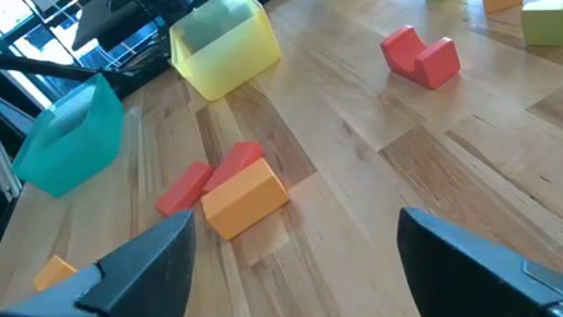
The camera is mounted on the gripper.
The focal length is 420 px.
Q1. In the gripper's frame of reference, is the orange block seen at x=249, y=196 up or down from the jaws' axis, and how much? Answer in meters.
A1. 0.083 down

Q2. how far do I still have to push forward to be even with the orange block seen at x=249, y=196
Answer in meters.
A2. 0.186

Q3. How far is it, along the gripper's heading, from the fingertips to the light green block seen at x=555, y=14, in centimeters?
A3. 20.1

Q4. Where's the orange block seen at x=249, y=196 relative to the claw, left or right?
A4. left

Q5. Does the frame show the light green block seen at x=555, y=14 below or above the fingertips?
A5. above

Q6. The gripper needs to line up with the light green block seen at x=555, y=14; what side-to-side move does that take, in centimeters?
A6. 19.0 right

